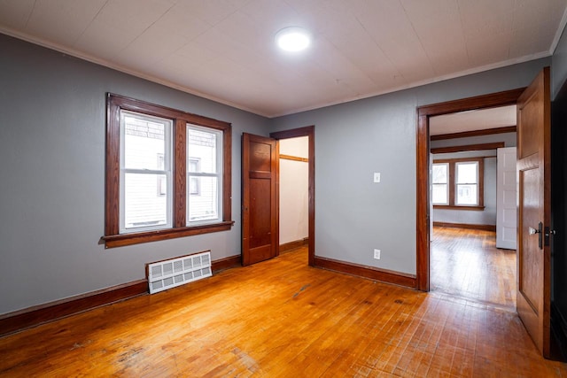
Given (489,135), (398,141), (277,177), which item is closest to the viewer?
(398,141)

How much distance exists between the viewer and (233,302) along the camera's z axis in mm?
2803

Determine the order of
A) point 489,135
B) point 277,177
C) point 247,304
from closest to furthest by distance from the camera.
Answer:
point 247,304 < point 277,177 < point 489,135

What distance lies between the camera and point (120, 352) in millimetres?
1931

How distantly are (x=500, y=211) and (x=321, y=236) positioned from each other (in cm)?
420

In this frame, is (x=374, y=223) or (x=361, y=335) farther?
(x=374, y=223)

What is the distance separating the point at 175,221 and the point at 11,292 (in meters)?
1.53

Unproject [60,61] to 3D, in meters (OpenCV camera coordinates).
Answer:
(-2.11, -1.21, 2.44)

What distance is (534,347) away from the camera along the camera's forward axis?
1.98m

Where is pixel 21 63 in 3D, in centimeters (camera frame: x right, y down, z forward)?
(-227, -109, 223)

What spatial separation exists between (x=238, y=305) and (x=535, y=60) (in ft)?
12.6

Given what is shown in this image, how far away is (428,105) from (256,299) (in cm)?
303

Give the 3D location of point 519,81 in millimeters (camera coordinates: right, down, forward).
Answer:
(2375, -1078, 2594)

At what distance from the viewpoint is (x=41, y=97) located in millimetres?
2338

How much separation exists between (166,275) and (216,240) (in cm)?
83

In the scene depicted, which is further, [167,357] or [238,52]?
[238,52]

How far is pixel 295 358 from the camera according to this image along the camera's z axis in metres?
1.88

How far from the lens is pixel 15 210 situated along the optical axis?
7.25ft

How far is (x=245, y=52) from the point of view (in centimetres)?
248

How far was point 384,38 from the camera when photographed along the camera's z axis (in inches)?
88.3

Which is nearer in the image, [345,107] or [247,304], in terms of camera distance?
[247,304]

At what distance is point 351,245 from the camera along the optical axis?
3.71 meters

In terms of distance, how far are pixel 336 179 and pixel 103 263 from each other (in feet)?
10.1
